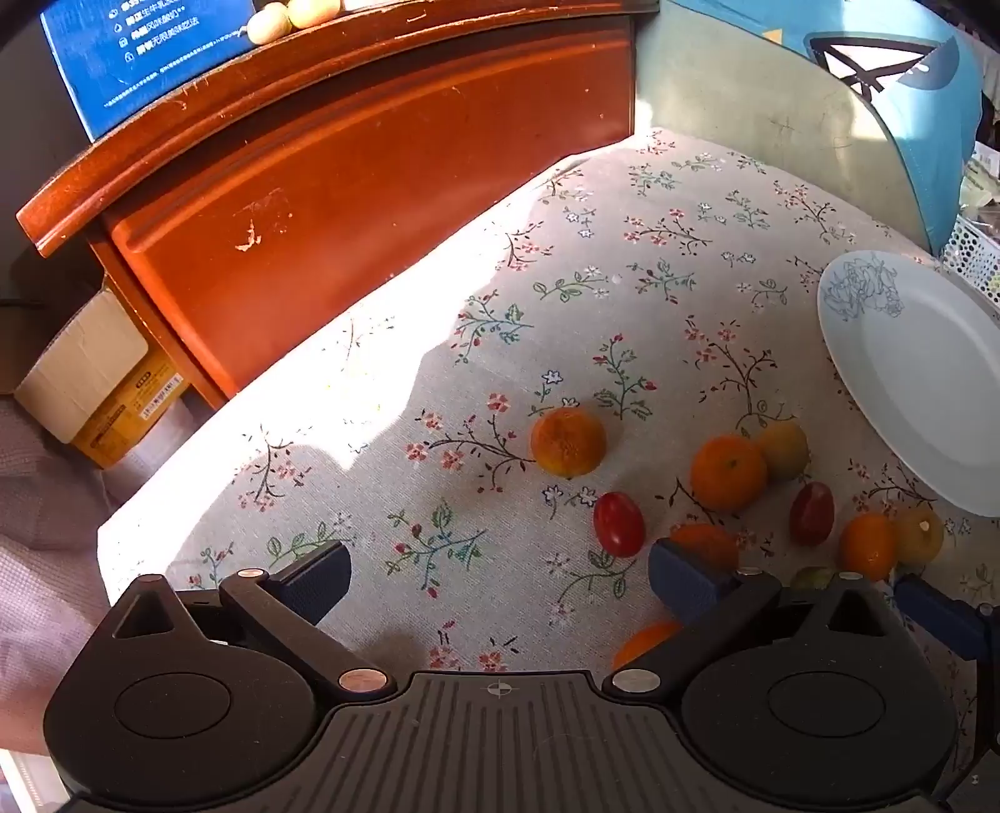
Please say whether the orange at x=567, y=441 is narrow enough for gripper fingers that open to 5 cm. yes
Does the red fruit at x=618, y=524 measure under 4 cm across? yes
